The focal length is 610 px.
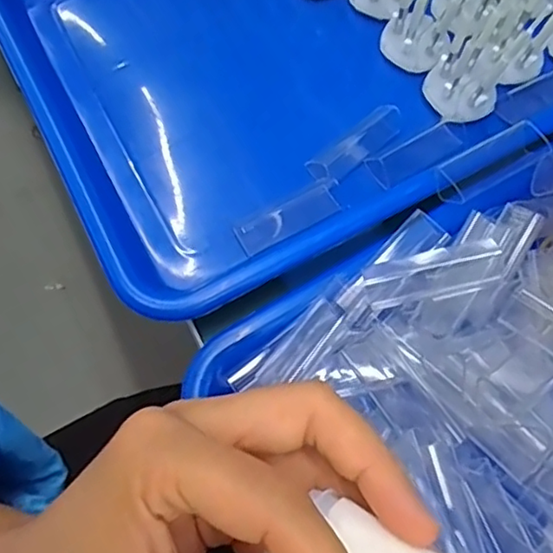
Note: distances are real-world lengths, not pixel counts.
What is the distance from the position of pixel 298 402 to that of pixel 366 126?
0.179 metres

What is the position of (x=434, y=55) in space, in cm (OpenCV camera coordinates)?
(8.8, -12.4, 33.1)

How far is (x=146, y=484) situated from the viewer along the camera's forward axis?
166 millimetres

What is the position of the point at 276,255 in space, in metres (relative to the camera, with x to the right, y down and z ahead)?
(0.000, -0.010, 0.274)

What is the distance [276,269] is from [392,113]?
113 mm

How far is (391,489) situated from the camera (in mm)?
180

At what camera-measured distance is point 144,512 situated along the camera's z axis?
0.167 meters

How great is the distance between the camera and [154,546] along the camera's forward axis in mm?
170

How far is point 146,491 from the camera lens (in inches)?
6.53

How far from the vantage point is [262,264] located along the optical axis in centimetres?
27.1

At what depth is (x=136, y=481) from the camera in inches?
6.54

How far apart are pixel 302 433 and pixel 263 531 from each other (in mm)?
33

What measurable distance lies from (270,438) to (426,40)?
24.4cm

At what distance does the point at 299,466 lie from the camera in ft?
0.667

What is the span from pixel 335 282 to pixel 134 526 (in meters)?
0.127

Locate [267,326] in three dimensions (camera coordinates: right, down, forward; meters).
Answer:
(-0.004, 0.020, 0.263)

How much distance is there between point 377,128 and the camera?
322mm
